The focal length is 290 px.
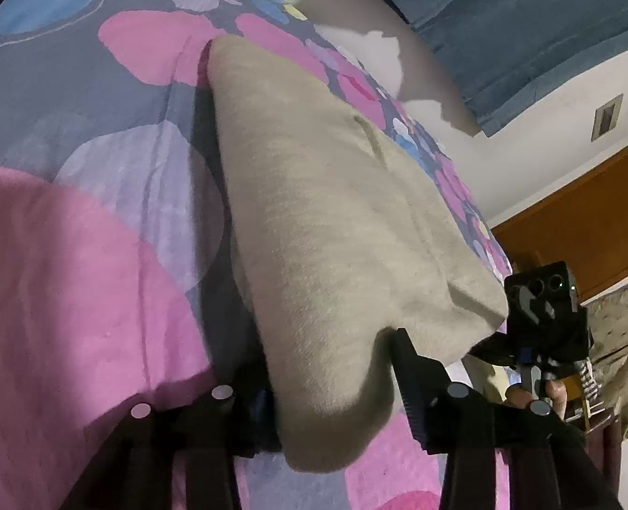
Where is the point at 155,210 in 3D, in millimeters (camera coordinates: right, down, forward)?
(-67, -19, 107)

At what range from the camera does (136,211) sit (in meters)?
0.10

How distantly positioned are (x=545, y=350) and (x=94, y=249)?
0.33 metres

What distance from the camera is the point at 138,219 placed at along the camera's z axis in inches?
3.91

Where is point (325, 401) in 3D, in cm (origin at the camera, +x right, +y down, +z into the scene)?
(0.3, 4.7, 8.4)

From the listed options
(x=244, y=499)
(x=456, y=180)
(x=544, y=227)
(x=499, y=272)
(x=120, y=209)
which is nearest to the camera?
(x=244, y=499)

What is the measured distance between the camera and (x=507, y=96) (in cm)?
67.3

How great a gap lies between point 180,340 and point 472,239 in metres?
0.55

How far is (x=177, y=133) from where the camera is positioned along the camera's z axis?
0.13m

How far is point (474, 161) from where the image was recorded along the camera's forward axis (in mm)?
1186

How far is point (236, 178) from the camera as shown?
11.9 centimetres

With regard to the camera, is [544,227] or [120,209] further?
[544,227]

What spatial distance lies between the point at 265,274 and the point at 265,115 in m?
0.09

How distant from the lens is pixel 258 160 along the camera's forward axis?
11.9 centimetres

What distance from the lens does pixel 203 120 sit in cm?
14.9

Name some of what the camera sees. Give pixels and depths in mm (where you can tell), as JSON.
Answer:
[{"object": "wooden door", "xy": [589, 227]}, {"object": "folded beige knit garment", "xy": [332, 232], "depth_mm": 117}, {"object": "spotted bedspread", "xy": [57, 279]}, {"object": "blue headboard", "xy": [524, 22]}]

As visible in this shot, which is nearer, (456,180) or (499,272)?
(499,272)

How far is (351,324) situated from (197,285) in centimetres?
6.2
